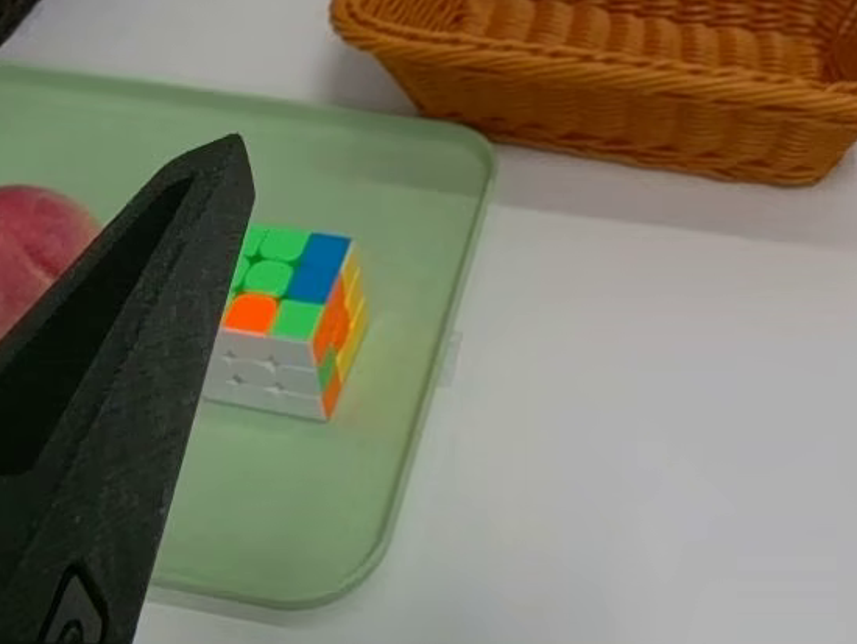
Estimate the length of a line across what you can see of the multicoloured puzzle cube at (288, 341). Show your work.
True size ≈ 7.6 cm
Opposite edges: (271, 411), (316, 232)
Size in pixels = √((316 - 271)² + (411 - 232)²) = 185 px
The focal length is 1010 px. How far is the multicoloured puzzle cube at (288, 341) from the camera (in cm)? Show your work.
Distance = focal length · true size / size in pixels = 1010 · 7.6 / 185 = 41.5 cm
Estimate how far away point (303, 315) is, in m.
0.392
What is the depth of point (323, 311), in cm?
39.5
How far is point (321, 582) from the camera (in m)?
0.375
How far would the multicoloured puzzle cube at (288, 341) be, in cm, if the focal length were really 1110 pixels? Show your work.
Distance = focal length · true size / size in pixels = 1110 · 7.6 / 185 = 45.6 cm
